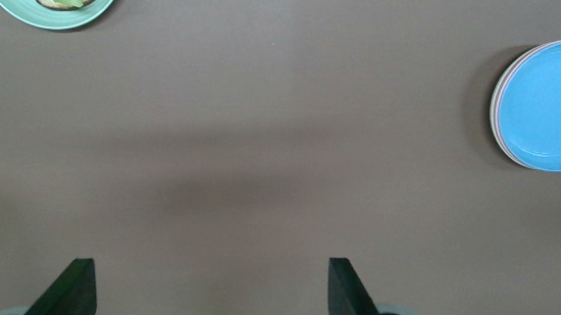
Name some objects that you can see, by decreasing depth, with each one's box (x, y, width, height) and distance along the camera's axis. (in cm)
1. blue plate: [495, 42, 66, 129], 60.8 cm
2. blue plate: [490, 44, 58, 121], 59.1 cm

